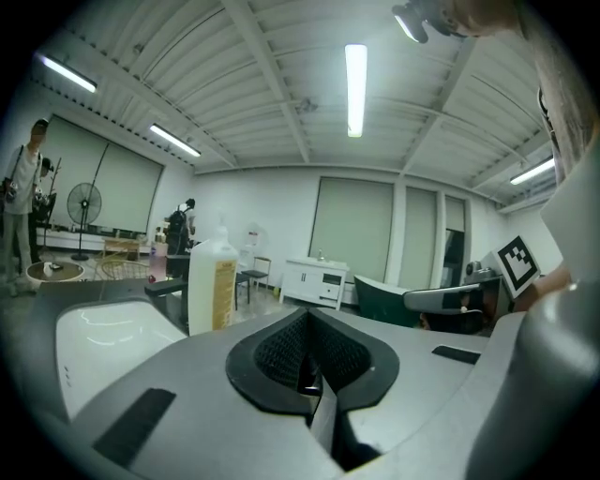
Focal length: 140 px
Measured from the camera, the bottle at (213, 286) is 9.2 in away.
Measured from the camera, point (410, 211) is 99.4 in away.
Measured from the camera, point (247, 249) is 108.5 in away.
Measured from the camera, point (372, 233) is 105.6 in away.
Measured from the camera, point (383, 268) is 101.6 in away.
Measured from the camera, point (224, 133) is 86.2 in away.
